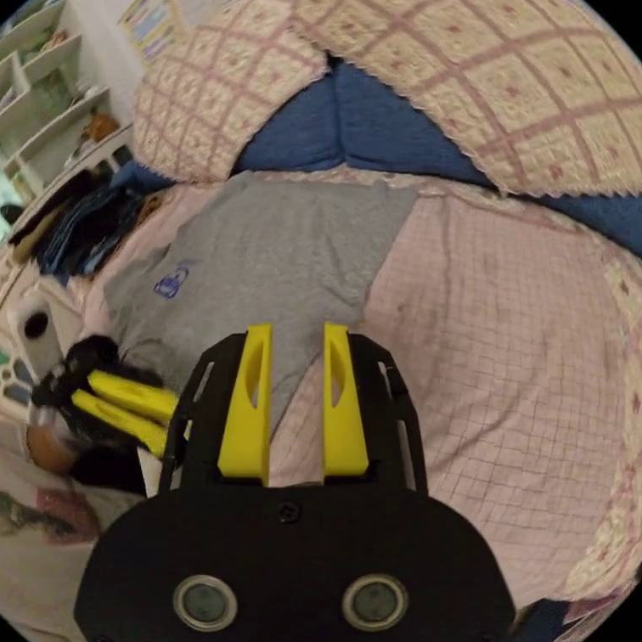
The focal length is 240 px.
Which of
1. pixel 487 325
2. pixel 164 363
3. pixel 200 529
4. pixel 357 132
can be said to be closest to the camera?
pixel 200 529

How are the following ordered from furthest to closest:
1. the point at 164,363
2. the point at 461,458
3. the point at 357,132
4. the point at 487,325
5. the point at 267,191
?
1. the point at 267,191
2. the point at 357,132
3. the point at 164,363
4. the point at 487,325
5. the point at 461,458

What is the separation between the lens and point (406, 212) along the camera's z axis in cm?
44.3

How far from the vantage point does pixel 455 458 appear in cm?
22.2

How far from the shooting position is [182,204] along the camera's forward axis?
0.732 meters

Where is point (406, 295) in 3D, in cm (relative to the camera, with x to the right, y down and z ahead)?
(13.1, -4.0, 35.1)

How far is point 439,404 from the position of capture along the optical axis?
25.9cm

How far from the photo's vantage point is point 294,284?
398mm

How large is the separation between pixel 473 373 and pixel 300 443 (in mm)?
239

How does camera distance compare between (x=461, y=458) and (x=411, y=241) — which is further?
(x=411, y=241)

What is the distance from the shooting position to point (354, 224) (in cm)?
45.0

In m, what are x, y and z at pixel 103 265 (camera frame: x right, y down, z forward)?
(-0.884, -0.239, 0.705)

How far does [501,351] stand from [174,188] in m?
1.252

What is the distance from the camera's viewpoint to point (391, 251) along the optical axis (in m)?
0.400

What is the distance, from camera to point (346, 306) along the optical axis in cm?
35.8

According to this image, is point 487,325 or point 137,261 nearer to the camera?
point 487,325

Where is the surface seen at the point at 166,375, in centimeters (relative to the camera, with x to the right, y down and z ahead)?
(-27.5, 9.5, 36.0)

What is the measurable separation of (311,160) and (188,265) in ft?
1.527

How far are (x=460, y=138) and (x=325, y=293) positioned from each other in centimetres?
44.5

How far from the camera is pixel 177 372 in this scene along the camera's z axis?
1.176 ft

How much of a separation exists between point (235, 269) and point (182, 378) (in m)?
0.234

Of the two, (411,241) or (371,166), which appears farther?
(371,166)

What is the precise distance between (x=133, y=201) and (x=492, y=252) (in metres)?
1.239
